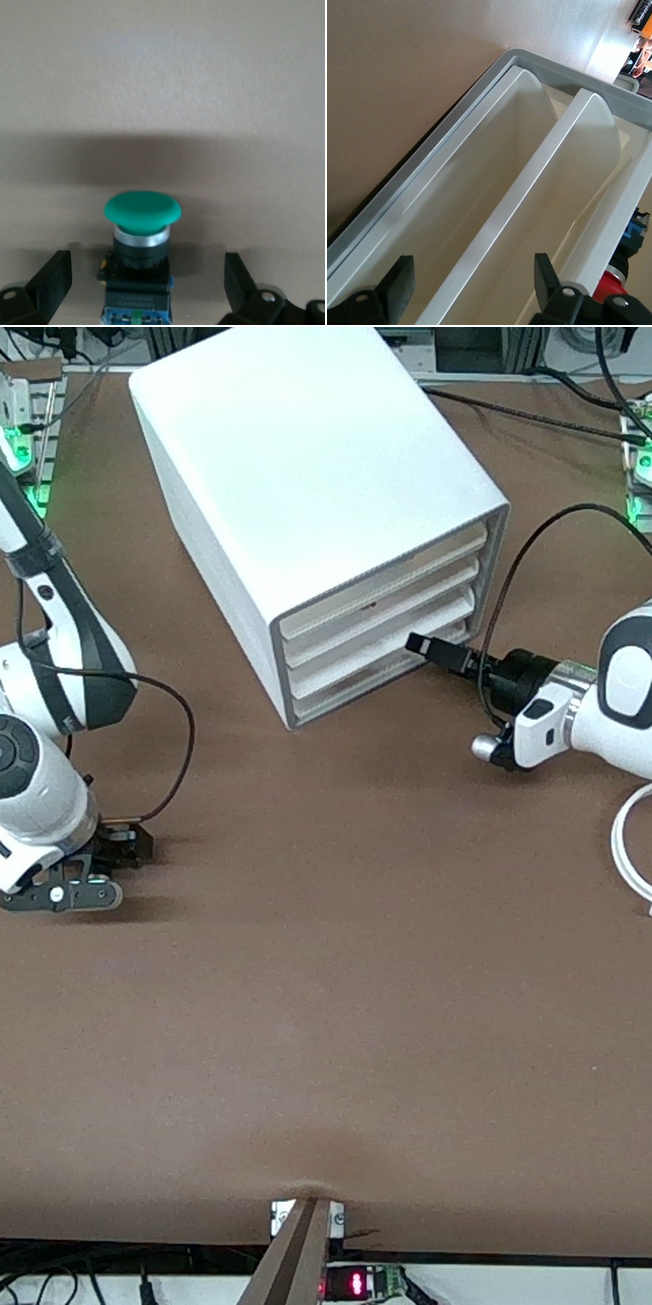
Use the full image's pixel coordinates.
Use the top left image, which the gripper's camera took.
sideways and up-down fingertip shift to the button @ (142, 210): left: 0.2 centimeters; up: 3.9 centimeters
